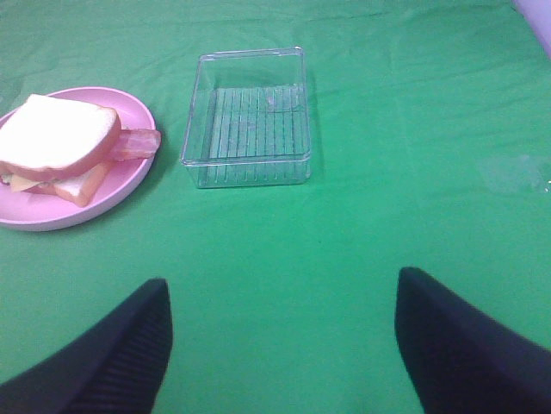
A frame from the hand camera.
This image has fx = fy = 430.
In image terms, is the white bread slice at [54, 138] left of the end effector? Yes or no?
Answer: yes
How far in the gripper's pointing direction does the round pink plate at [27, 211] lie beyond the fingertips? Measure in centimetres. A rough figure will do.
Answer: approximately 32 centimetres
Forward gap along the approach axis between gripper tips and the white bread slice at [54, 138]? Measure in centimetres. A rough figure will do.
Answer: approximately 34 centimetres
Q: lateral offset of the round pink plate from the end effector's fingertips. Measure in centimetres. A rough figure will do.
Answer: 25 centimetres to the left
